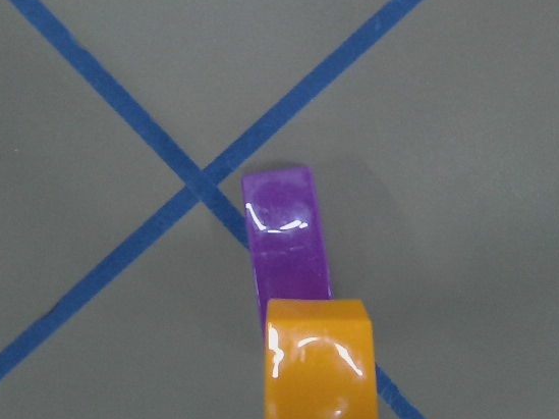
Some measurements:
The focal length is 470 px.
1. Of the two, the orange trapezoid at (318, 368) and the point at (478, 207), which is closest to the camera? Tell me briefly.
It looks like the orange trapezoid at (318, 368) is nearer.
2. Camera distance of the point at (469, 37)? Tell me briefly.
216 millimetres.
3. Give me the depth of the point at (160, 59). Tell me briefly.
213 millimetres from the camera.
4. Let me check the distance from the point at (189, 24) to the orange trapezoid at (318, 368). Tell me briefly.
Close to 157 millimetres.
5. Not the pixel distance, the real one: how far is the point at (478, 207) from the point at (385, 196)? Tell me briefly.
I get 46 millimetres.
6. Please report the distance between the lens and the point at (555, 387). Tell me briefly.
Around 241 millimetres.
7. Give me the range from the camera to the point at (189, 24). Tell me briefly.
Its depth is about 211 millimetres.
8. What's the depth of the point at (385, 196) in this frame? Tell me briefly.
It's 225 millimetres away.
